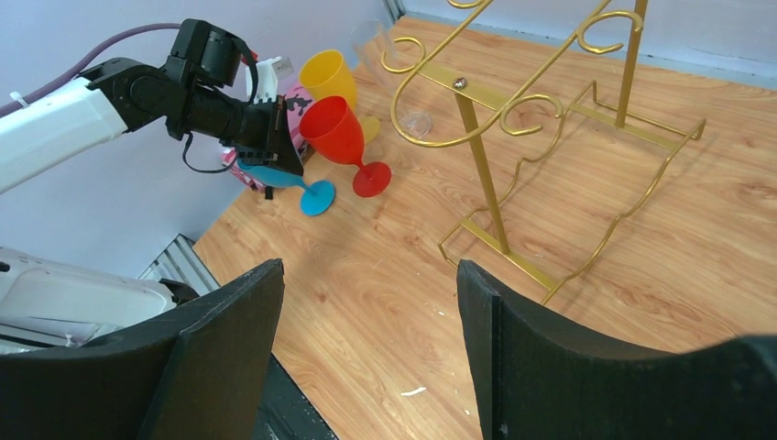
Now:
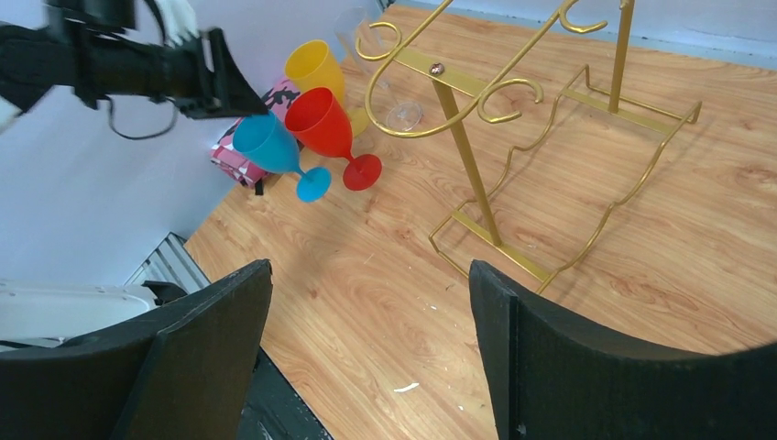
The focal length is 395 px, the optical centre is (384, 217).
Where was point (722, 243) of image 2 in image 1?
[725, 256]
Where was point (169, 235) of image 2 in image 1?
[177, 236]
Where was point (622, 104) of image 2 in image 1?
[628, 119]
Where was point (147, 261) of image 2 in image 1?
[155, 262]
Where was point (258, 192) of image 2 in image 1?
[268, 197]
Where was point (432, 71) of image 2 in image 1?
[455, 84]
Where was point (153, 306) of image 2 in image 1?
[171, 303]
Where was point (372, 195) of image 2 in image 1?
[381, 202]
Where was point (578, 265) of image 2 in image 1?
[584, 275]
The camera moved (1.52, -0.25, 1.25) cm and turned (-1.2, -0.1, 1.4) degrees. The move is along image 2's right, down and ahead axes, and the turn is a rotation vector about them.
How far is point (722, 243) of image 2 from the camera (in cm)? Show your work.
Match in image 1: (725, 256)
Lens distortion: small
Corrected for the turn = (725, 256) rotated by (1.2, 0.1, -1.4) degrees = (726, 239)
Shift in x = 726 - 722 = 4 px, too small to triangulate
Estimated depth ≈ 42.4 cm
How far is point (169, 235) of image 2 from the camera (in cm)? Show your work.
Match in image 1: (177, 236)
Lens distortion: small
Corrected for the turn = (177, 236) rotated by (1.2, 0.1, -1.4) degrees = (178, 233)
Shift in x = 178 - 169 = 9 px, too small to triangulate
Estimated depth ≈ 83.4 cm
